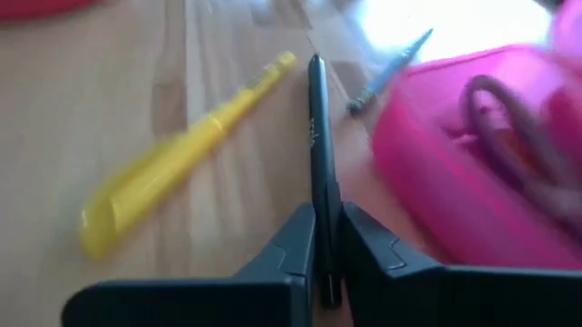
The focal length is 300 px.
1. Does the direction the gripper faces take it within 0.045 m of the fat yellow marker @ column 182, row 155? True or false?
False.
2. Does the direction the gripper faces take it within 0.04 m of the thin black pen @ column 316, row 136? True or false?
True.
3. Does the direction the gripper faces take it within 0.029 m of the thin blue pen @ column 389, row 69? True or false?
False.
4. Does the direction the gripper faces take it within 0.04 m of the scissors @ column 514, row 118? True or false?
False.
5. How far forward of the tool tip is the thin blue pen @ column 389, row 69, along the tool axis? Measure in metres. Answer in a sentence.
The along-axis distance from the fingertips to the thin blue pen @ column 389, row 69 works out to 0.119 m.
6. Project the fingertip-to-thin black pen @ column 316, row 136 vector onto the approach axis: how long is it? Measure in metres. Answer in a sentence.
The thin black pen @ column 316, row 136 lies ahead of the gripper tips, along the gripper axis, by 0.033 m.
7. Along the approach vector, what's the offset from the TCP to the fat yellow marker @ column 182, row 155? Measure in metres. Answer in a sentence.
The axial distance from the jaws to the fat yellow marker @ column 182, row 155 is 0.013 m.
